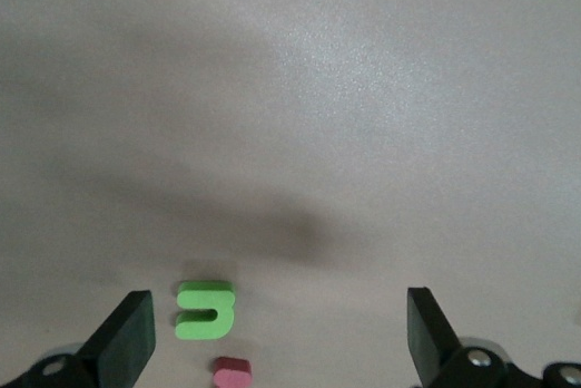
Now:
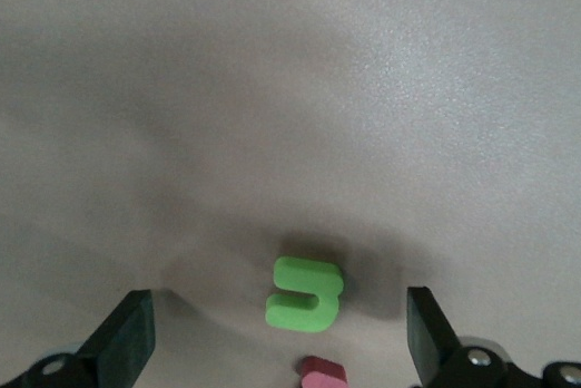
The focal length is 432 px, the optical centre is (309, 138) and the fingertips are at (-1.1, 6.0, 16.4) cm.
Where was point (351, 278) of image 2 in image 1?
[243, 290]
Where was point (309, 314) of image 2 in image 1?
[211, 325]
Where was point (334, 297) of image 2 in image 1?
[229, 308]
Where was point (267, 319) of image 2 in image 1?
[177, 334]
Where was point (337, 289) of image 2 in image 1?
[231, 302]
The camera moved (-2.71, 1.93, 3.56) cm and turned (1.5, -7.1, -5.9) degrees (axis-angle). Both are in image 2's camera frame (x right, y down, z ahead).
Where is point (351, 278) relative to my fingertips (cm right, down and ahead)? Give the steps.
In image 1: (243, 290)
Lens distortion: small
Without the rotation = (243, 290) rotated by (-1.5, 7.1, 5.9) degrees = (281, 296)
Disparity in x = 281 - 351 = -70 px
Pixels from centre = 281 - 309 = -28 px
Depth = (focal length * move right - pixels from centre * move ahead) / disparity = (432 * (-2.71) - (-28) * 3.56) / (-70) = (-1170.72 - (-99.68)) / (-70) = -1071.04 / (-70) = 15.3 cm
Right of the camera = (x - centre x) * depth / focal length = (351 - 309) * 15.3 / 432 = 1.5 cm
Down from the camera = (y - centre y) * depth / focal length = (278 - 138) * 15.3 / 432 = 5.0 cm
Offset = (right, down, depth) - fingertips = (1.5, 5.0, 15.3) - (-1.1, 6.0, 16.4) = (2.6, -1.0, -1.1) cm
Between the fingers? maybe
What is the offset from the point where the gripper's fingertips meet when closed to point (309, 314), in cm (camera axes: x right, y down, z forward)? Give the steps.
In image 1: (211, 325)
Lens distortion: small
Without the rotation = (211, 325) rotated by (-1.5, 7.1, 5.9) degrees = (246, 326)
Disparity in x = 246 - 309 = -63 px
Pixels from centre = 246 - 309 = -63 px
Depth = (focal length * move right - pixels from centre * move ahead) / disparity = (432 * (-2.71) - (-63) * 3.56) / (-63) = (-1170.72 - (-224.28)) / (-63) = -946.44 / (-63) = 15.0 cm
Right of the camera = (x - centre x) * depth / focal length = (309 - 309) * 15.0 / 432 = 0.0 cm
Down from the camera = (y - centre y) * depth / focal length = (314 - 138) * 15.0 / 432 = 6.1 cm
Offset = (right, down, depth) - fingertips = (0.0, 6.1, 15.0) - (-1.1, 6.0, 16.4) = (1.1, 0.1, -1.4) cm
Between the fingers? yes
